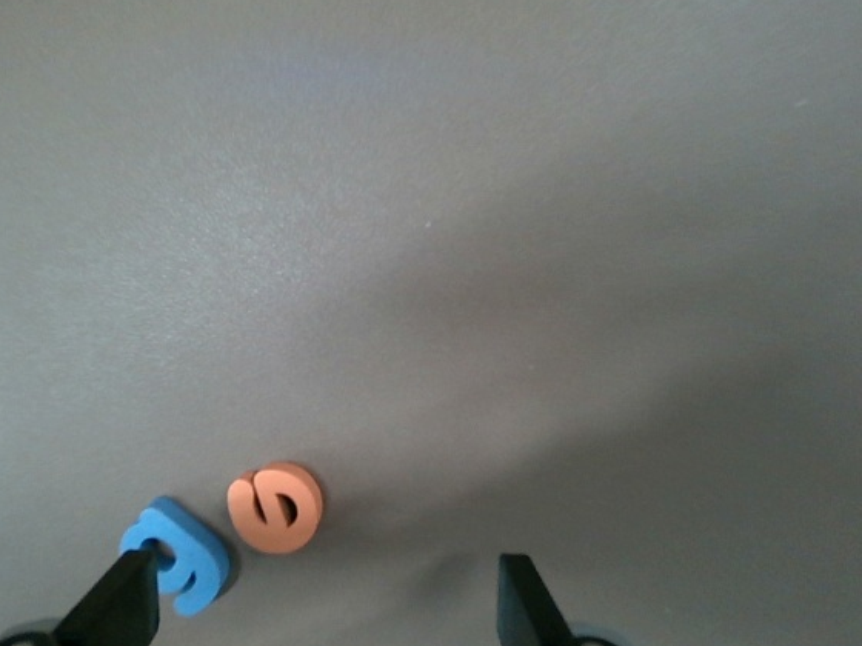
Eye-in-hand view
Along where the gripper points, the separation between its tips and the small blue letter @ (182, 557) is 0.4 in.
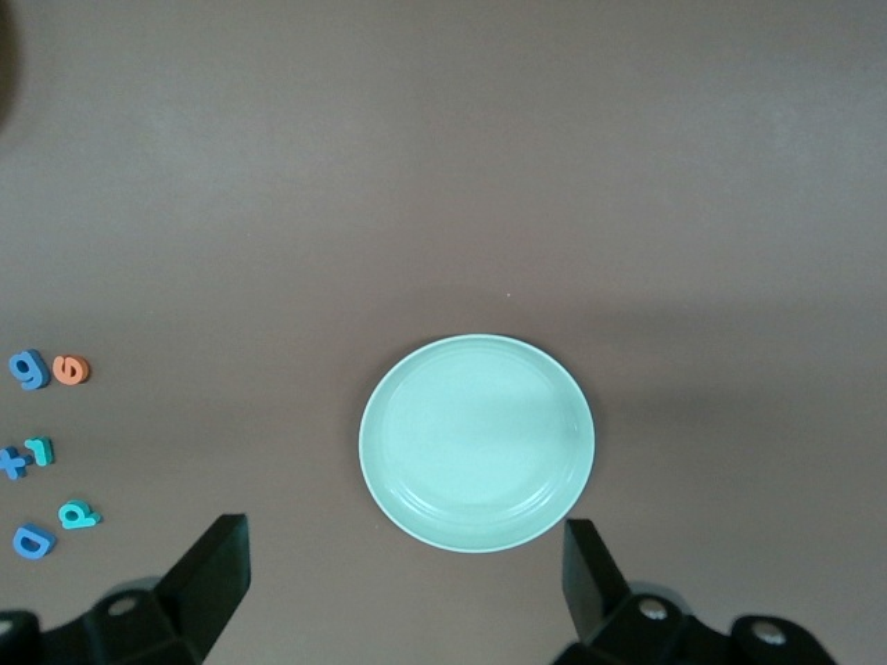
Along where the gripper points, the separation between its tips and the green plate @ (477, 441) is 11.9 in.
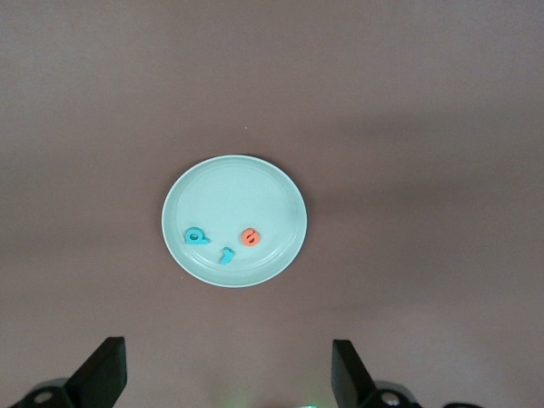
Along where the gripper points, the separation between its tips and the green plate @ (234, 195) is 13.1 in.
